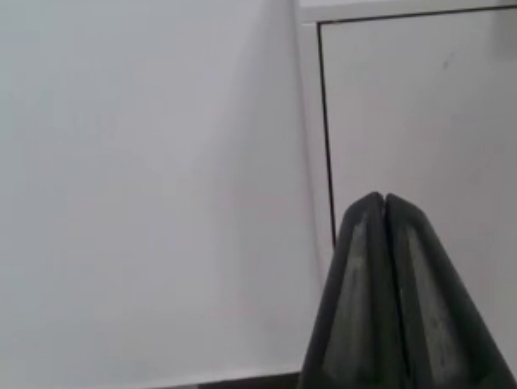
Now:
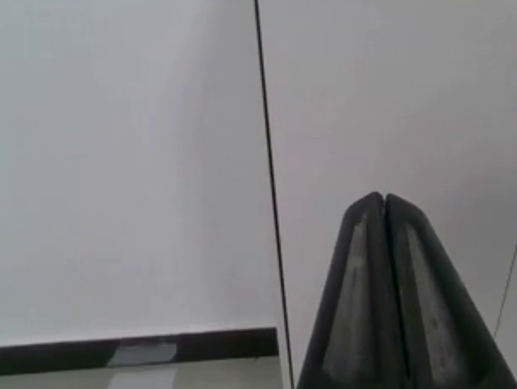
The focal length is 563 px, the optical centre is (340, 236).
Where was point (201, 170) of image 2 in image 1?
[238, 223]
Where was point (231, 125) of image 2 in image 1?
[270, 178]
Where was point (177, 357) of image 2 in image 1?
out of view
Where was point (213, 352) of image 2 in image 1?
out of view
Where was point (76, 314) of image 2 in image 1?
[113, 367]
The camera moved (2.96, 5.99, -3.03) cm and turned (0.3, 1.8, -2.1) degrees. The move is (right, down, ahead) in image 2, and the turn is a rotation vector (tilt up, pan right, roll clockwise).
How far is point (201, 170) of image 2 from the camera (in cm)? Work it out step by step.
Same point in image 1: (238, 223)
Lens distortion: small
With the camera's turn undone = (238, 223) rotated by (-0.3, -1.8, 2.1) degrees = (220, 222)
Disparity in y = 222 - 170 = 52 px
Pixels from centre = 222 - 236 = -14 px
Depth = (focal length * move down - pixels from centre * move ahead) / disparity = (563 * 5.99 - (-14) * (-3.03)) / 52 = (3372.37 - 42.42) / 52 = 3329.95 / 52 = 64.0 cm
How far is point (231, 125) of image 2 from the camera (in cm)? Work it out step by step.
Same point in image 1: (270, 178)
Lens distortion: small
With the camera's turn undone = (270, 178) rotated by (-0.3, -1.8, 2.1) degrees = (254, 178)
Disparity in y = 178 - 125 = 53 px
Pixels from centre = 178 - 236 = -58 px
Depth = (focal length * move down - pixels from centre * move ahead) / disparity = (563 * 5.99 - (-58) * (-3.03)) / 53 = (3372.37 - 175.74) / 53 = 3196.63 / 53 = 60.3 cm
